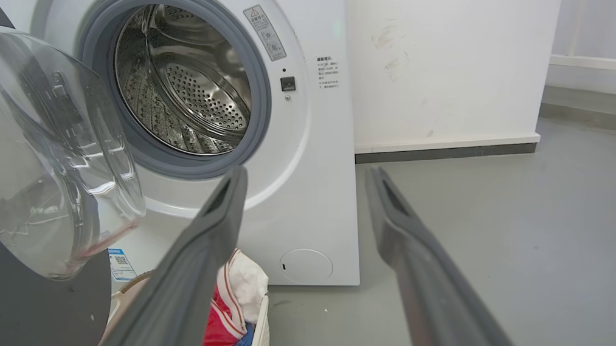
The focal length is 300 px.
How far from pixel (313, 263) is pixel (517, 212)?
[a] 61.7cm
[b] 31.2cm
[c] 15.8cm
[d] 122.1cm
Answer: [a] 61.7cm
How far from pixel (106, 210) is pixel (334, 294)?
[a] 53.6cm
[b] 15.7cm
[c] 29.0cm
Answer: [a] 53.6cm
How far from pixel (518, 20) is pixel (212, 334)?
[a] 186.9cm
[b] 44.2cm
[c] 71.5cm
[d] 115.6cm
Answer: [d] 115.6cm
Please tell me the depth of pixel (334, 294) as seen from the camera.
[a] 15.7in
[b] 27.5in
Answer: [b] 27.5in
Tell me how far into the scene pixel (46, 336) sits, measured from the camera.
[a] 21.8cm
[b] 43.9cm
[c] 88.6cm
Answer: [a] 21.8cm
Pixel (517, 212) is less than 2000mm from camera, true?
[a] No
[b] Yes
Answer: [b] Yes
